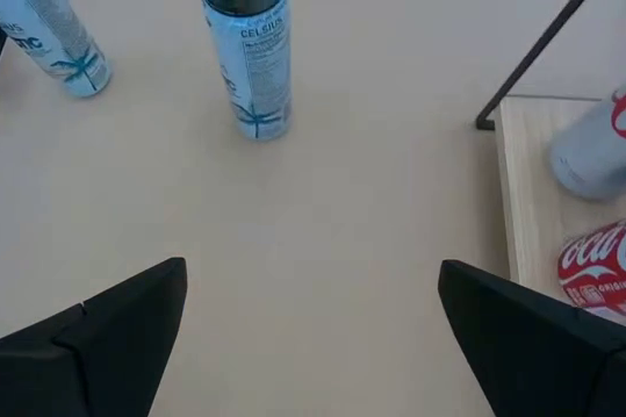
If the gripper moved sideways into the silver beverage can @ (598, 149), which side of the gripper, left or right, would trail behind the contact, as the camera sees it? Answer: left
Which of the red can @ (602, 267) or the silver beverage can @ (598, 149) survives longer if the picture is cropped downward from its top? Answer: the red can
